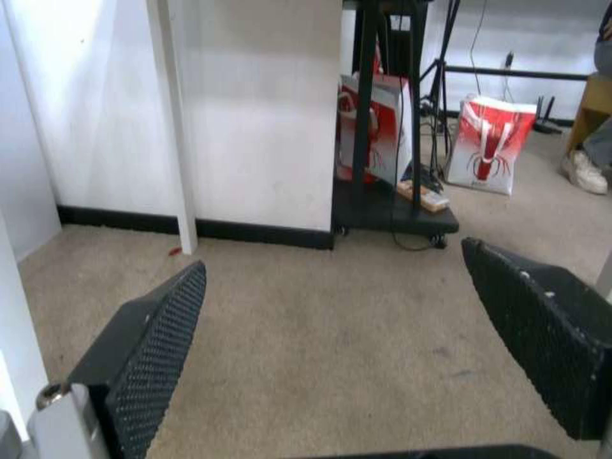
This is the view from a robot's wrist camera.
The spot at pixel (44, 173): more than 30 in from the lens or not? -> Yes
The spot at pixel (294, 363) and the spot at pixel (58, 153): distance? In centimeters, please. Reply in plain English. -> The direct distance between the spot at pixel (294, 363) and the spot at pixel (58, 153) works out to 88.4 cm.
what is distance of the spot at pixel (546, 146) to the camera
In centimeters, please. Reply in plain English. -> From the lens, the spot at pixel (546, 146) is about 223.4 cm away.
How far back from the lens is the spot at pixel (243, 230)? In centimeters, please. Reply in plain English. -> In camera coordinates, the spot at pixel (243, 230) has a depth of 98.9 cm.
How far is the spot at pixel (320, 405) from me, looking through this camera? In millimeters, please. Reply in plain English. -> The camera sees the spot at pixel (320, 405) at a depth of 583 mm.
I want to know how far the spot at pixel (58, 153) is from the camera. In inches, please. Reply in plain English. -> The range from the camera to the spot at pixel (58, 153) is 36.9 in.
